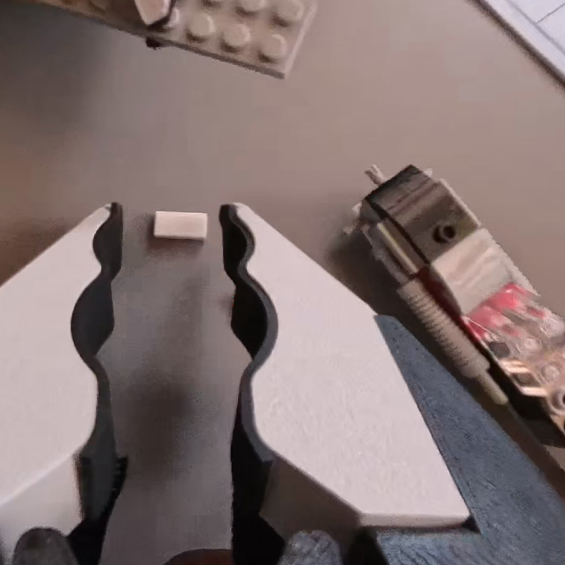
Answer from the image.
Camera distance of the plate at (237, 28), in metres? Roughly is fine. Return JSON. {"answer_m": 0.10}
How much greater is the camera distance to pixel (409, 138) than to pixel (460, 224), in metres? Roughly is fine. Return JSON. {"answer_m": 0.03}
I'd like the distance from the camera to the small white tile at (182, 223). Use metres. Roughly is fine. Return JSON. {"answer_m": 0.16}
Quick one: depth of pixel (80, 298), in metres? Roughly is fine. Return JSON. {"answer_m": 0.09}
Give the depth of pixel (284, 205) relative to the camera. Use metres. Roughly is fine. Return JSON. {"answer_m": 0.17}
